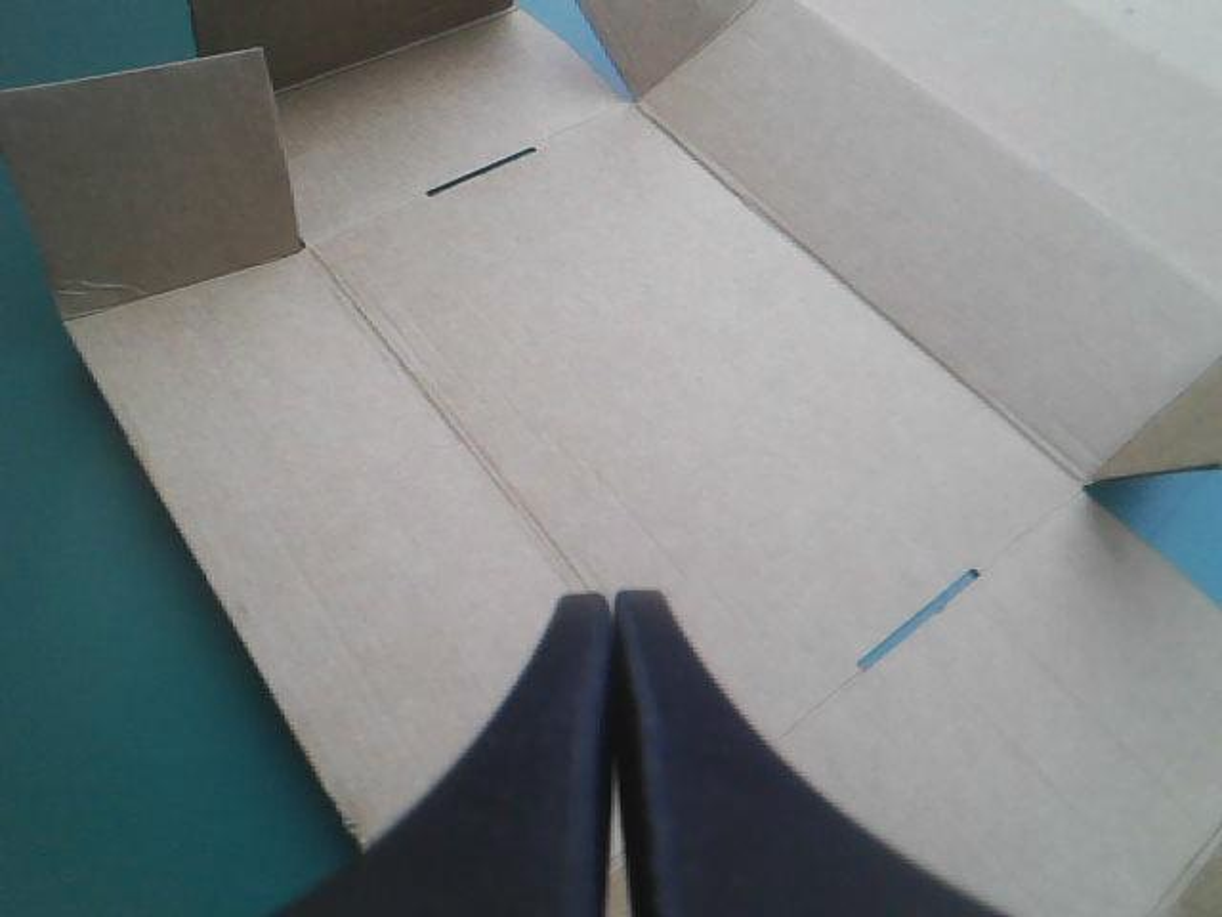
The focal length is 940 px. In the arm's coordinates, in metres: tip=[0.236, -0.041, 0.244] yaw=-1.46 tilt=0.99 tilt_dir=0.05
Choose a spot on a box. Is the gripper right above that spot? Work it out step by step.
Box: at (726, 383)
Going straight down, the gripper lands at: (557, 899)
Offset right in the picture ≈ 0.067 m
Offset up in the picture ≈ 0.184 m
Picture right, in the arm's axes = (cos(yaw), sin(yaw)) = (cos(-1.46), sin(-1.46)) = (0.111, -0.994)
Picture up, in the arm's axes = (-sin(yaw), cos(yaw)) = (0.994, 0.111)
Move = offset right · picture right + offset up · picture up = 0.067 · (0.111, -0.994) + 0.184 · (0.994, 0.111) = (0.190, -0.046) m
New position = tip + move = (0.236, -0.041) + (0.190, -0.046) = (0.426, -0.087) m
Distance to move = √(0.190² + (-0.046)²) = 0.195 m
Lined up (within 0.02 m)? 0.195 ≥ 0.02, so no
